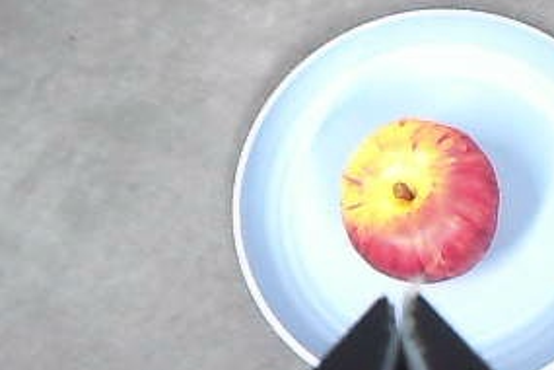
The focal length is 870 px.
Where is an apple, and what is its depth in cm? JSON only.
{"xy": [420, 195], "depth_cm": 37.8}
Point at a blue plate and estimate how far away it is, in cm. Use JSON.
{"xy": [477, 73], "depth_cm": 46.6}
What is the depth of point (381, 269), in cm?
38.7
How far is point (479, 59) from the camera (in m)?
0.465
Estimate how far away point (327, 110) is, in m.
0.460
